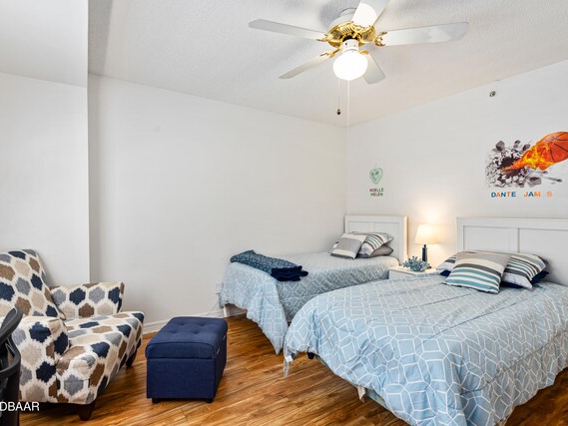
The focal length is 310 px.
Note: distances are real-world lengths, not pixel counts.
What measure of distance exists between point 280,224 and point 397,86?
2059 millimetres

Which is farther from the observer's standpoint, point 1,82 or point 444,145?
point 444,145

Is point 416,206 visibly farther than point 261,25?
Yes

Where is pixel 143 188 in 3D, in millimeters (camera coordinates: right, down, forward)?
(-1416, -250, 3125)

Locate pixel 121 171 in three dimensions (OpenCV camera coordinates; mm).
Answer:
(-1585, -407, 3022)

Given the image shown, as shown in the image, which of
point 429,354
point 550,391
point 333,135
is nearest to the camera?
point 429,354

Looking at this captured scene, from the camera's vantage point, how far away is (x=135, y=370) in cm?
246

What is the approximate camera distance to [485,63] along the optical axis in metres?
2.69

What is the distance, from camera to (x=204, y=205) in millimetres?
3478

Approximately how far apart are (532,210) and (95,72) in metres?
4.13

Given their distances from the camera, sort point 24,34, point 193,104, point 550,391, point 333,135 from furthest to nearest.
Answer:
point 333,135 → point 193,104 → point 550,391 → point 24,34

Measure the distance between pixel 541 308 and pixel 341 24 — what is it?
2.19m

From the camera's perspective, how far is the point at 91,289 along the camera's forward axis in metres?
2.47

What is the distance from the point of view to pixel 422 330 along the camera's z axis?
165 cm

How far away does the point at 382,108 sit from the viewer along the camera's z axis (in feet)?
12.7

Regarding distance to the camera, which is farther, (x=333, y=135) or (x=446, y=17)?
(x=333, y=135)

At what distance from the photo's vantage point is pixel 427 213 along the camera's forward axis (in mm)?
3695

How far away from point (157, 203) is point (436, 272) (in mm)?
2850

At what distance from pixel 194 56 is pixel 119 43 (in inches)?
21.4

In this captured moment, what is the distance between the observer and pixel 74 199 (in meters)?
2.63

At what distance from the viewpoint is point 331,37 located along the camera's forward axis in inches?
77.6

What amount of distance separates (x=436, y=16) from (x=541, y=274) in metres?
2.12

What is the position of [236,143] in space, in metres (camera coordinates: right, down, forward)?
(-0.57, -0.83, 3.70)
